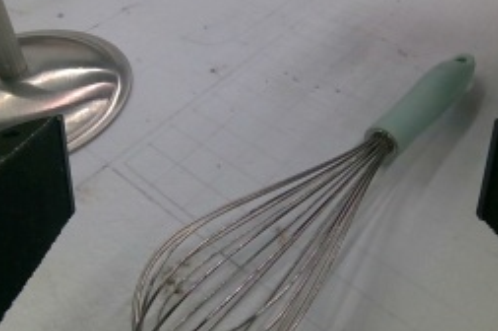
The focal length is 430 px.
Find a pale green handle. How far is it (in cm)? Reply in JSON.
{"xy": [435, 91], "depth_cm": 26.1}
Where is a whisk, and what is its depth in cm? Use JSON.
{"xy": [233, 274], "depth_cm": 19.7}
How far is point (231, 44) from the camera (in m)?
0.336
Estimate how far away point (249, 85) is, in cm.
29.8
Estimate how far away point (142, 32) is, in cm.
34.8
